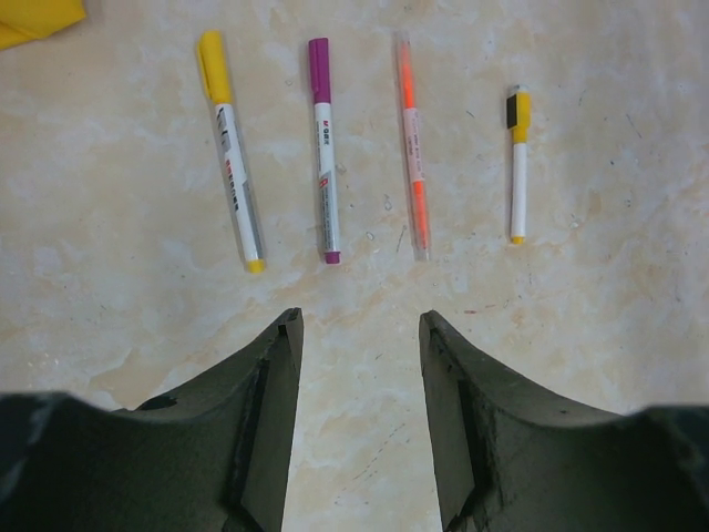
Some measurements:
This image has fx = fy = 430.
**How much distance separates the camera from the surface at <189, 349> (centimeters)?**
25.5 centimeters

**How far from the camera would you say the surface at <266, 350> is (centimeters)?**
10.4 centimeters

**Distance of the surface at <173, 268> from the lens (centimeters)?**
25.1 centimeters

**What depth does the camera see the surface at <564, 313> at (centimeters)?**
33.3 centimeters

